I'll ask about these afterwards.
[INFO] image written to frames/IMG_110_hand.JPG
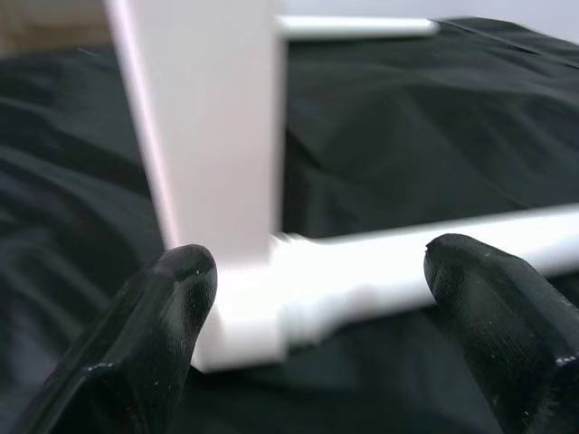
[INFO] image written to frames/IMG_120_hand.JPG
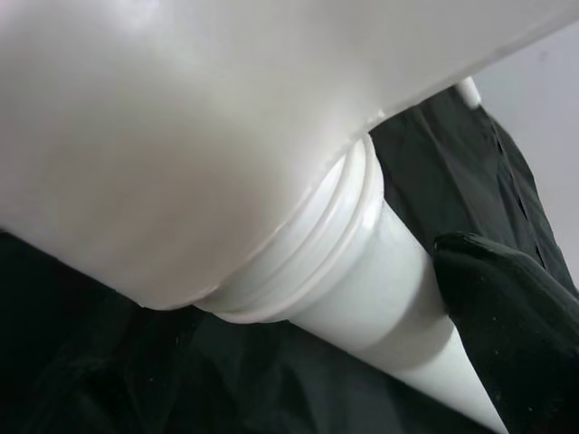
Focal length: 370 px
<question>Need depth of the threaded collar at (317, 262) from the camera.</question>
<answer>5.9 cm from the camera.</answer>
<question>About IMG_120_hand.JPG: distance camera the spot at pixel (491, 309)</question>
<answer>6.9 cm.</answer>
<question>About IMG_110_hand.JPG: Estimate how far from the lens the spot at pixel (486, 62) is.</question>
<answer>It's roughly 43.1 cm from the lens.</answer>
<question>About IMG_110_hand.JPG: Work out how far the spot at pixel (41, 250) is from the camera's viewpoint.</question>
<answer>The spot at pixel (41, 250) sits about 18.7 cm away.</answer>
